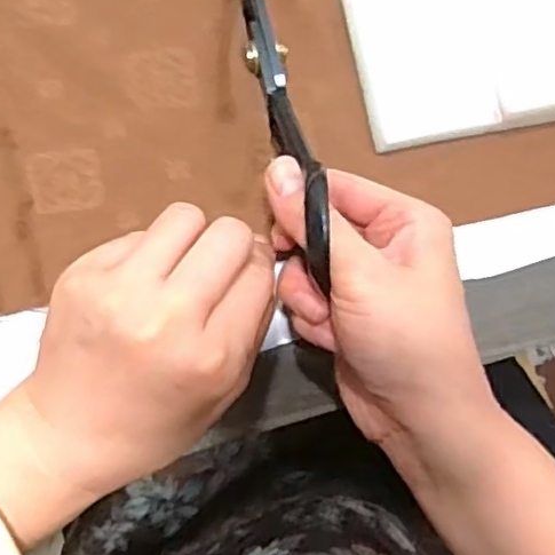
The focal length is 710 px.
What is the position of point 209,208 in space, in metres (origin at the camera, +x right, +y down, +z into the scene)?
(-0.033, -0.033, 0.343)

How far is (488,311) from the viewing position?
1.250ft

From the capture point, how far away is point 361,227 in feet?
1.05

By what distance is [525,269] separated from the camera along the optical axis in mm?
382

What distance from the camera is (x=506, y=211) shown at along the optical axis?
386 millimetres

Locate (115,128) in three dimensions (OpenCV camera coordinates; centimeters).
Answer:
(-7.7, -7.0, 33.0)

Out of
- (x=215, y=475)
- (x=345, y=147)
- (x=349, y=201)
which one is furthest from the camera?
(x=215, y=475)

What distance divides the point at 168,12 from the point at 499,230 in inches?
8.07

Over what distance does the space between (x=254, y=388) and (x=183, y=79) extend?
0.507ft

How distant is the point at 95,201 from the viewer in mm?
333

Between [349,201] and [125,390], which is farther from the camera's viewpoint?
[349,201]

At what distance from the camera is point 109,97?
0.33 m

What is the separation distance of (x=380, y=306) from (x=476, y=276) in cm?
13.1

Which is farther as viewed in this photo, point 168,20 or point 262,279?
point 168,20

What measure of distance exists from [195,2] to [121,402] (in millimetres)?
197

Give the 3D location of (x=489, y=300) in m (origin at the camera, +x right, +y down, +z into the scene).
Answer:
(0.111, 0.012, 0.380)

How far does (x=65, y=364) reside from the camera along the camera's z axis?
270mm

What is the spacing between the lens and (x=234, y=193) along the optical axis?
34.2cm

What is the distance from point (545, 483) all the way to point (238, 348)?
5.03 inches

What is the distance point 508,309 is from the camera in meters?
0.38

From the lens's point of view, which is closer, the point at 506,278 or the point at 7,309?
the point at 7,309

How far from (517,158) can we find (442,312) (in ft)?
0.49

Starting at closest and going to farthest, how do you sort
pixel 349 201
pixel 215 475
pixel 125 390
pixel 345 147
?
1. pixel 125 390
2. pixel 349 201
3. pixel 345 147
4. pixel 215 475
